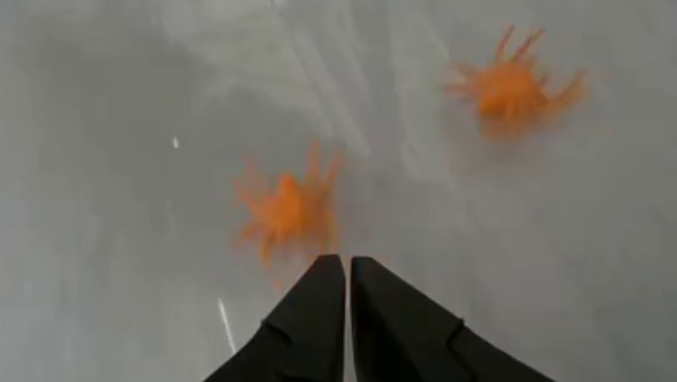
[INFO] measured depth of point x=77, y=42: 17.2 centimetres
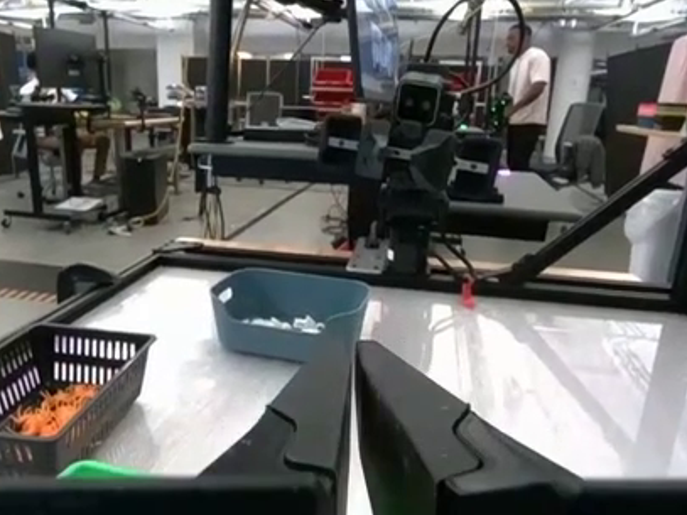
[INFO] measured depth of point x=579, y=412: 46.9 centimetres
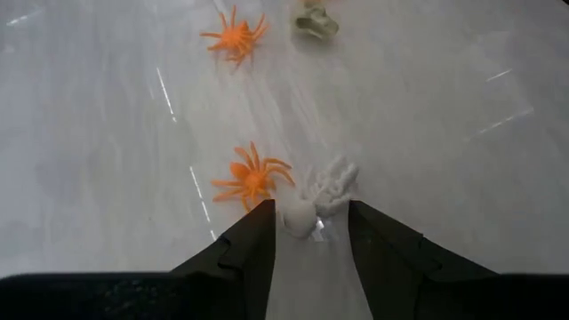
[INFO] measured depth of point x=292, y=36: 14.3 centimetres
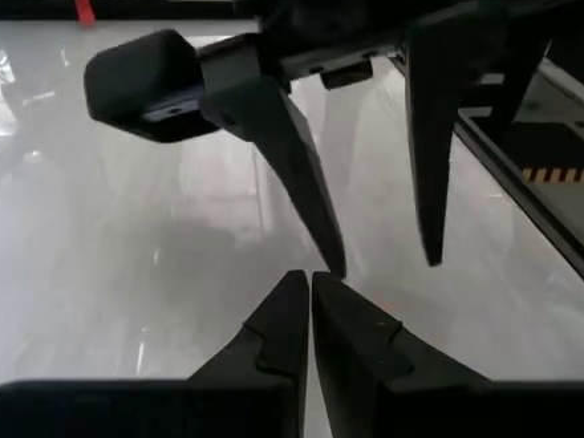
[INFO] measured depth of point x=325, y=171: 23.7 centimetres
